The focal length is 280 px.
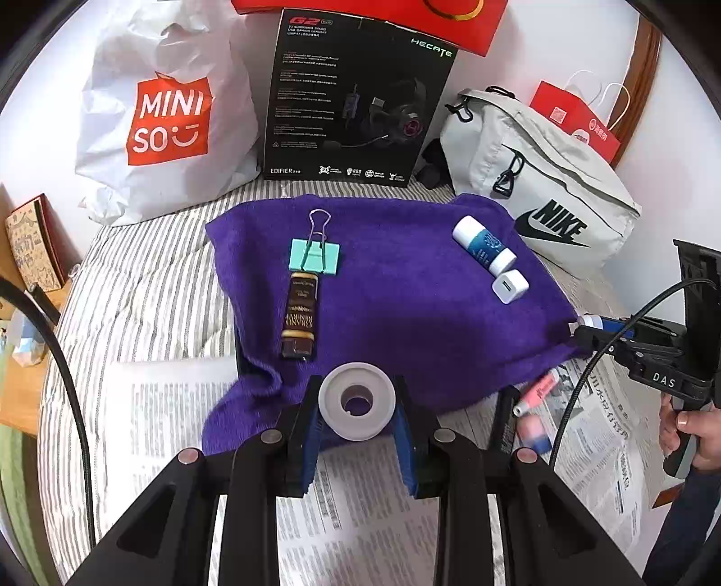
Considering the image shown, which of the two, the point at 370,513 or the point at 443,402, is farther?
the point at 443,402

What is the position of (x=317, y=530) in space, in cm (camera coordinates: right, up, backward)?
(-2.3, -13.0, -12.8)

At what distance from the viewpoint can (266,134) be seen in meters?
0.269

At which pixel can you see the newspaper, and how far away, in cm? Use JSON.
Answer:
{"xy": [361, 519], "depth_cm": 13.7}

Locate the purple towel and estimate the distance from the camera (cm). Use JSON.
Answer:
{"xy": [406, 325], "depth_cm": 22.5}

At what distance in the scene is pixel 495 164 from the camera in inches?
11.66

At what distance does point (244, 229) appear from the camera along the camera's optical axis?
217 millimetres

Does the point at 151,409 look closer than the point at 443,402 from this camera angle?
Yes

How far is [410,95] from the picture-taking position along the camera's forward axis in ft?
0.845

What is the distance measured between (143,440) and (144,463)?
0.053 ft

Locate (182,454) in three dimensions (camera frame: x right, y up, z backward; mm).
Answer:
(-52, -43, -64)

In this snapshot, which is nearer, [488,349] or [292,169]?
[488,349]

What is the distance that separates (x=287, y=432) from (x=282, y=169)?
1.095 feet

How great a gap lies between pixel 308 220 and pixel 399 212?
10.0cm

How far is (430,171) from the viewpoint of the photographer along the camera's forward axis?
0.401 m

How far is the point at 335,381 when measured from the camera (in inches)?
3.97

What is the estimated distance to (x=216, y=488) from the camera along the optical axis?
6.3 cm

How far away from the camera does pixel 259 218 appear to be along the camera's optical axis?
0.765 ft

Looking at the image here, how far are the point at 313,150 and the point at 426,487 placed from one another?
0.358m
